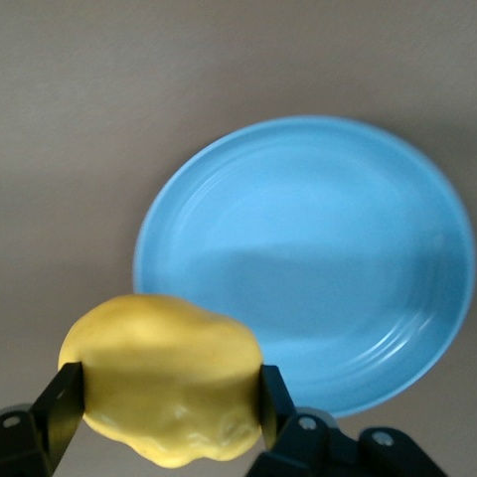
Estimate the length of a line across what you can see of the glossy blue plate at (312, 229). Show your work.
Actual size ≈ 18.9 cm
Edge pixels: (190, 160), (450, 343)
Size in the image = √((450 − 190)² + (343 − 160)²) = 318 px
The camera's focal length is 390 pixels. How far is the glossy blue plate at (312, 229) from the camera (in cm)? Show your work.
Distance from the camera = focal length × actual size / size in the image = 390 × 18.9 / 318 = 23.2 cm
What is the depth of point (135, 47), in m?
0.226
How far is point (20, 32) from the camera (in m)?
0.233
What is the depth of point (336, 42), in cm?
20.9
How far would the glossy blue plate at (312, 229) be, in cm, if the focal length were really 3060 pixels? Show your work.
Distance from the camera = focal length × actual size / size in the image = 3060 × 18.9 / 318 = 181.9 cm
